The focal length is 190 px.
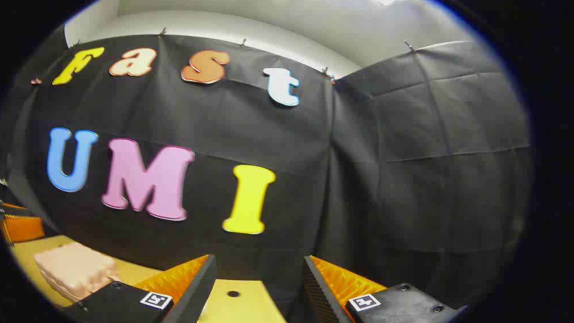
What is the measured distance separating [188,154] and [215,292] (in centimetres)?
62.4

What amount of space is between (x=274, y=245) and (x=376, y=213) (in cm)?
44.5

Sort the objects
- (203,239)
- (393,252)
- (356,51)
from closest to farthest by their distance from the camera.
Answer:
(393,252)
(203,239)
(356,51)

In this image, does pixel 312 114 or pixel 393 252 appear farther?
pixel 312 114

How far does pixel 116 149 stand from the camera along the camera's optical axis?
46.2 centimetres

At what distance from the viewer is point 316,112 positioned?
3.093 ft

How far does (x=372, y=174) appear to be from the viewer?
0.674m

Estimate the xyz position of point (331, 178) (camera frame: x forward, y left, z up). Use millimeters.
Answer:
(848, -216, -91)

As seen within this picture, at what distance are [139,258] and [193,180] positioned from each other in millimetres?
469

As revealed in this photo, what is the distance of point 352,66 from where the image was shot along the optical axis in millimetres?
2042

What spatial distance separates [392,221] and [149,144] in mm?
938

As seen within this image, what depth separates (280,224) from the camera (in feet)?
2.391

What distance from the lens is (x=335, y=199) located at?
0.790 metres

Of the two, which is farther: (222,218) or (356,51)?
(356,51)

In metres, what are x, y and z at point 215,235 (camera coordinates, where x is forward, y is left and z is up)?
(0.601, 0.267, -0.322)

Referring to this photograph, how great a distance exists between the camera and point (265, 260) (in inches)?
26.54

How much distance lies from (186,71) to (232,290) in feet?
3.610

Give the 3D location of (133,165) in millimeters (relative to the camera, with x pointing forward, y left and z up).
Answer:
(492, 559, -2)

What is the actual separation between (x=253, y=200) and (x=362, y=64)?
8.141ft

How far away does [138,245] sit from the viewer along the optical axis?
45.8cm

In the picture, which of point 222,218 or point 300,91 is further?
point 300,91

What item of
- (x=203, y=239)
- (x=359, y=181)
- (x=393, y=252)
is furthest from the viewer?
(x=359, y=181)

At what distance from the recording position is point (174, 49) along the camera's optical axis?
24.63 inches
